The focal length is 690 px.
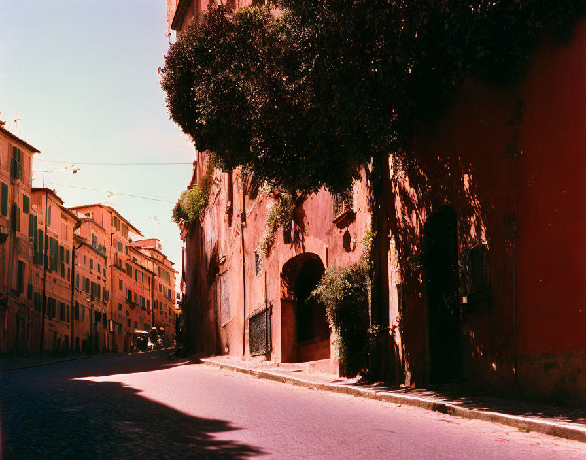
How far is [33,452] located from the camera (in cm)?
590

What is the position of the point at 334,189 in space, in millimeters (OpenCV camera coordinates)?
(801, -776, 13328)

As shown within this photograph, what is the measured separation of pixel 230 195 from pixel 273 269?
8023 millimetres

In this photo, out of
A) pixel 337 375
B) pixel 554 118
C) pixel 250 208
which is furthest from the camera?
pixel 250 208

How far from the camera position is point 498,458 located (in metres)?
5.81

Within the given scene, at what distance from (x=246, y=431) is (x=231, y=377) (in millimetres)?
9153

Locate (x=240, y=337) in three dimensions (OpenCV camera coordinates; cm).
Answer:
(-189, 387, 2483)

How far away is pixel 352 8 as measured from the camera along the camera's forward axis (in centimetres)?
1039

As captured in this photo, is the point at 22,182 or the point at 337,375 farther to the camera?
the point at 22,182

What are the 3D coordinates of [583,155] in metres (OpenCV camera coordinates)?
(3.57, -0.92, 8.48)

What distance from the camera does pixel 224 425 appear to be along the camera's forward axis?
24.8 ft

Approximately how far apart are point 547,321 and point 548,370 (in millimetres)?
618

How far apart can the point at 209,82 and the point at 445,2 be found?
597 centimetres

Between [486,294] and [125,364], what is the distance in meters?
19.1

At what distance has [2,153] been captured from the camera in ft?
136

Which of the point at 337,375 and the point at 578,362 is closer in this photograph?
the point at 578,362

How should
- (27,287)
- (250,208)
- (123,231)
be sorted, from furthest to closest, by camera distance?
(123,231) > (27,287) > (250,208)

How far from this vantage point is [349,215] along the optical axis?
15352 mm

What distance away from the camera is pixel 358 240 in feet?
48.6

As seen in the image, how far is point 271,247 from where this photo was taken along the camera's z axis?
21.0m

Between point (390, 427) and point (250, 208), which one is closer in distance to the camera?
point (390, 427)

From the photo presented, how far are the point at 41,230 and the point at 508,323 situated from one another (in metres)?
42.8

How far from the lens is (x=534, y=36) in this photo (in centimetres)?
935
